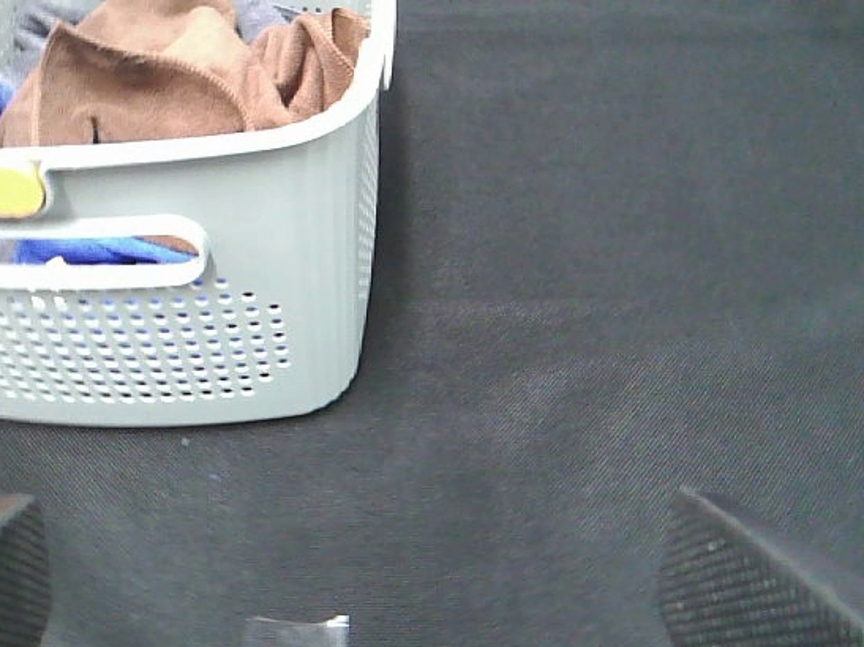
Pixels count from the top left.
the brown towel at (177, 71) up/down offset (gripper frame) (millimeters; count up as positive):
+59
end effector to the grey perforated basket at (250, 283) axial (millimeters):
218
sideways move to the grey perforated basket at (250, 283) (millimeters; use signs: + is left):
+42
